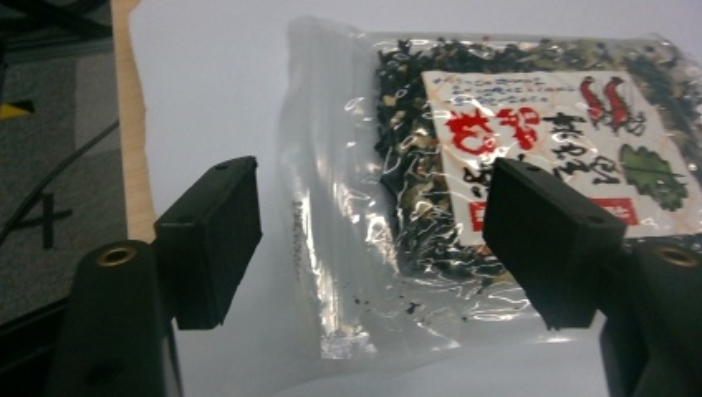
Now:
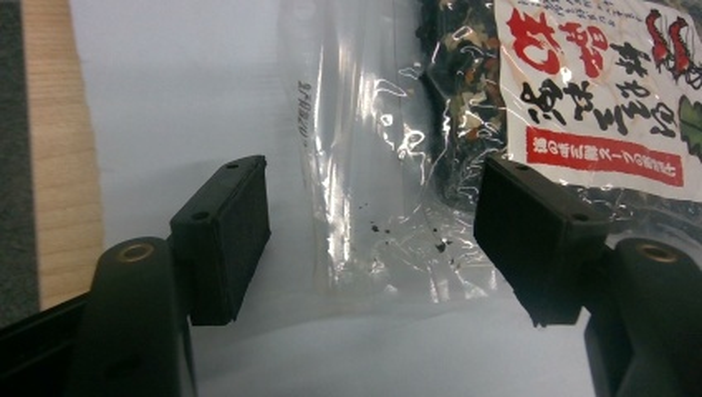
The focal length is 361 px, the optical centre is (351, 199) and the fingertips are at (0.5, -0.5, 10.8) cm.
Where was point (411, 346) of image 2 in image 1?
out of view
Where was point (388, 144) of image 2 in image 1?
[357, 237]
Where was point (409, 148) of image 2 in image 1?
[373, 236]
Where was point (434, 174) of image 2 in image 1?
[396, 254]
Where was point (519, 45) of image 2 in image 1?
[457, 139]
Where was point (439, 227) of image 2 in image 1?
[405, 294]
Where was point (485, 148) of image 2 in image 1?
[437, 225]
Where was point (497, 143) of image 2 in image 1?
[446, 219]
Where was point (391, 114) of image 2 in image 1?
[358, 214]
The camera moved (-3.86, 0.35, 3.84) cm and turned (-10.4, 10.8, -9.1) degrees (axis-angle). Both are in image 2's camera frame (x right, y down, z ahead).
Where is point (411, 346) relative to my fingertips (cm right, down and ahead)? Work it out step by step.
Same point in image 1: out of view, so can't triangulate
Depth ~ 11.5 cm
Right of the camera = (x - centre x) * depth / focal length = (411 - 351) * 11.5 / 361 = 1.9 cm
Down from the camera = (y - centre y) * depth / focal length = (346 - 199) * 11.5 / 361 = 4.7 cm
From the fingertips = (right, down, depth) - fingertips = (1.9, 4.7, 11.5) - (0.5, -0.5, 10.8) = (1.4, 5.2, 0.7) cm
Would closing now pinch that exact spot? no
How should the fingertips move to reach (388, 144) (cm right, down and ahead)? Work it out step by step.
Same point in image 1: (357, 237)
Lens distortion: small
With the camera's turn undone = (357, 237) rotated by (10.4, -10.8, 9.1) degrees = (288, 166)
Disparity in x = 288 - 388 = -100 px
Pixels from centre = 288 - 351 = -63 px
Depth = (focal length * move right - pixels from centre * move ahead) / disparity = (361 * (-3.86) - (-63) * 3.84) / (-100) = (-1393.46 - (-241.92)) / (-100) = -1151.54 / (-100) = 11.5 cm
Right of the camera = (x - centre x) * depth / focal length = (388 - 351) * 11.5 / 361 = 1.2 cm
Down from the camera = (y - centre y) * depth / focal length = (144 - 199) * 11.5 / 361 = -1.8 cm
From the fingertips = (right, down, depth) - fingertips = (1.2, -1.8, 11.5) - (0.5, -0.5, 10.8) = (0.7, -1.3, 0.7) cm
Would closing now pinch that exact spot? maybe
